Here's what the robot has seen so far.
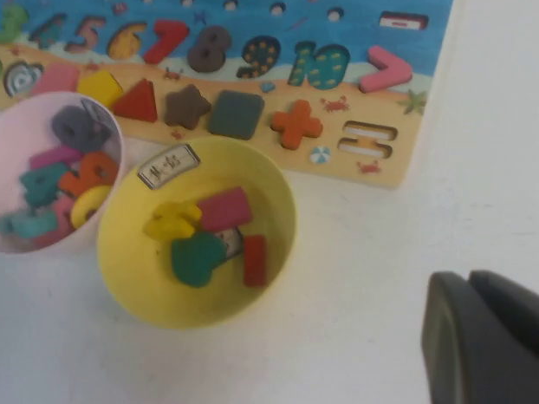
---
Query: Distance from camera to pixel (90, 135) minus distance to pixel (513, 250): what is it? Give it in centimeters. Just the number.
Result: 7.1
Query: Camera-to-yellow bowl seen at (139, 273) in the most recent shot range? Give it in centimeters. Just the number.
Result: 33.8
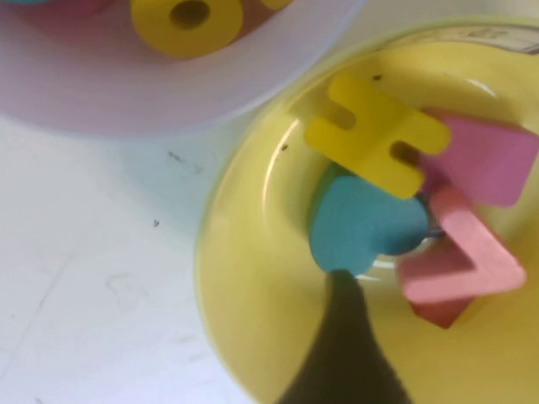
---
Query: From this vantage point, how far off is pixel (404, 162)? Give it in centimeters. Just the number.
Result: 14.8
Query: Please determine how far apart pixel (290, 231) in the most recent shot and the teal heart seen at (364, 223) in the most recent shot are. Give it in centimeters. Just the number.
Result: 2.6
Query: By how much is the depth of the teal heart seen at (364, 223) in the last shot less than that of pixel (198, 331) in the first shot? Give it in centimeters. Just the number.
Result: 16.8
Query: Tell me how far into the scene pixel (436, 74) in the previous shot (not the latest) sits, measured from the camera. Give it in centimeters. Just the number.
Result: 36.0
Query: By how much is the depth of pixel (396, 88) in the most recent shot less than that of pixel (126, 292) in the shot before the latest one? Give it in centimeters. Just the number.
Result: 16.1
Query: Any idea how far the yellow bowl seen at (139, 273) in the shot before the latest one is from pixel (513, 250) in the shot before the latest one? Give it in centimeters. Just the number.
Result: 22.8
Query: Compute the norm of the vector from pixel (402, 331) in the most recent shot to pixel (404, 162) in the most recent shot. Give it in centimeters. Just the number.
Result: 6.4
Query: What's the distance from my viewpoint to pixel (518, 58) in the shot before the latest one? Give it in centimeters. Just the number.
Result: 35.2
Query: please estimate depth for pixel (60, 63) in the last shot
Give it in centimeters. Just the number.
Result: 13.1
